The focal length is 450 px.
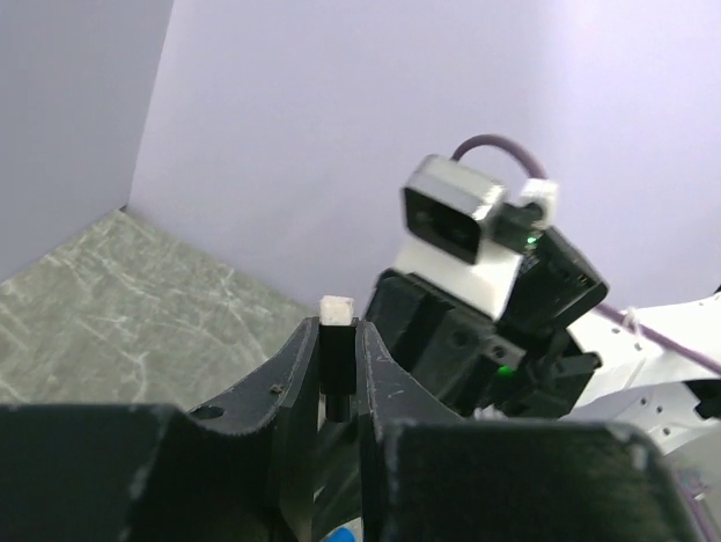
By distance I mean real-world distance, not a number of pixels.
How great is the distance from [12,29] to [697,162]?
80.7 centimetres

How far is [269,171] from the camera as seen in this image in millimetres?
728

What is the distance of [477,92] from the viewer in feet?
2.030

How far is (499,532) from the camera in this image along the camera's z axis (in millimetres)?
29

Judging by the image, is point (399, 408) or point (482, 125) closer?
point (399, 408)

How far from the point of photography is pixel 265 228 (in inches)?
30.75

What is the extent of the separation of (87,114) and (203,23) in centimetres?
20.2

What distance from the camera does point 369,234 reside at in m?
0.758

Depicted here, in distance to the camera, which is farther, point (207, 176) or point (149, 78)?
point (207, 176)

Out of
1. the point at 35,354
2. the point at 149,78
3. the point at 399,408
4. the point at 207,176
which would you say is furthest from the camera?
the point at 207,176

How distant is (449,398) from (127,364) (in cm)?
49.2

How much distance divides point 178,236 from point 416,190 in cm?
70.9

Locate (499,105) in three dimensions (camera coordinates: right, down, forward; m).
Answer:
(0.191, -0.227, 0.623)

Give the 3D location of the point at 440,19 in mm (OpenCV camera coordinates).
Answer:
(103, -324, 582)

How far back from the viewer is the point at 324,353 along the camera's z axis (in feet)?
0.466

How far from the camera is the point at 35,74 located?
0.460m

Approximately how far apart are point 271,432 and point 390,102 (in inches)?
25.21

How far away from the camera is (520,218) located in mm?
195

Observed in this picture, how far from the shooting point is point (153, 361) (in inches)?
22.85

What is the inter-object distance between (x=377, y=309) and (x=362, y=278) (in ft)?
1.922

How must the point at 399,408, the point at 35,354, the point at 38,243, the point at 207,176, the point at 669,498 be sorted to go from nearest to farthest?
1. the point at 669,498
2. the point at 399,408
3. the point at 35,354
4. the point at 38,243
5. the point at 207,176

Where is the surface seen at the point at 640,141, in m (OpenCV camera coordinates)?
(0.381, -0.176, 0.614)

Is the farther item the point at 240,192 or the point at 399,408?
the point at 240,192
